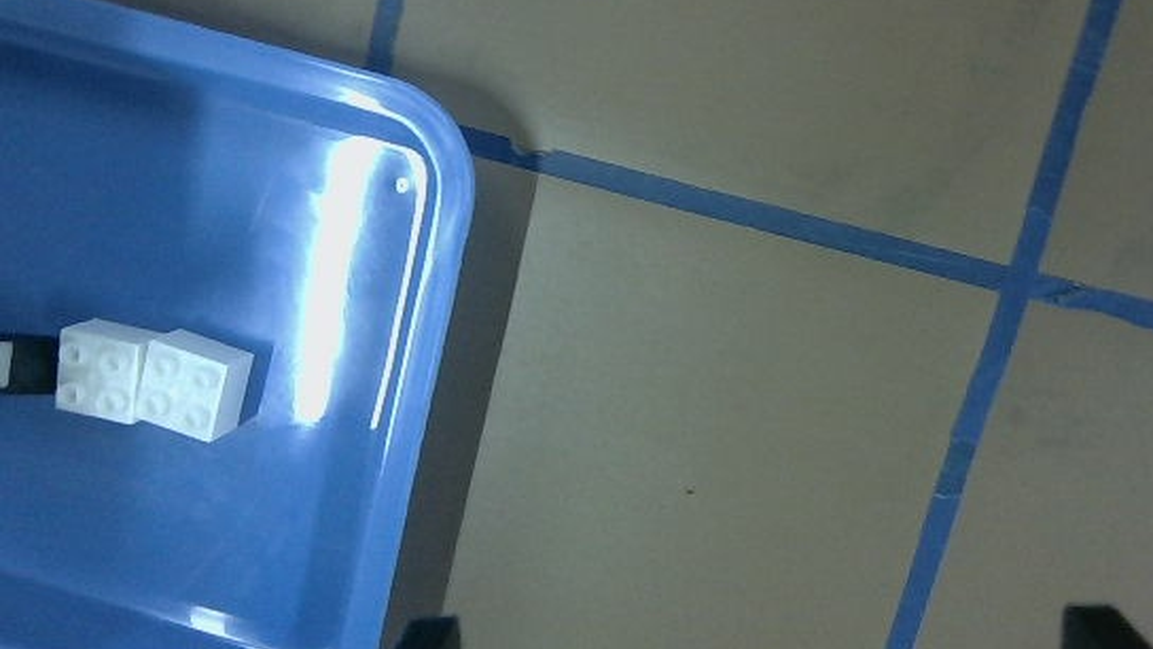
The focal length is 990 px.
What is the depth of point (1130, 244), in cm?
34.5
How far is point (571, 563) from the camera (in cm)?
38.6
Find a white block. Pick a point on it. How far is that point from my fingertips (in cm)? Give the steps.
Where the fingertips would meet: at (755, 633), depth ≈ 16.0 cm
White block: at (196, 378), depth ≈ 36.5 cm
Forward = object depth - fingertip depth = 36.5 - 16.0 = 20.5 cm
Right of the fingertips ≈ -19.2 cm
Down from the fingertips ≈ -2.0 cm
Straight-line distance = √(forward² + right² + down²) = √(20.5² + (-19.2)² + (-2.0)²) = 28.2 cm
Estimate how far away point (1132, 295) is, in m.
0.35
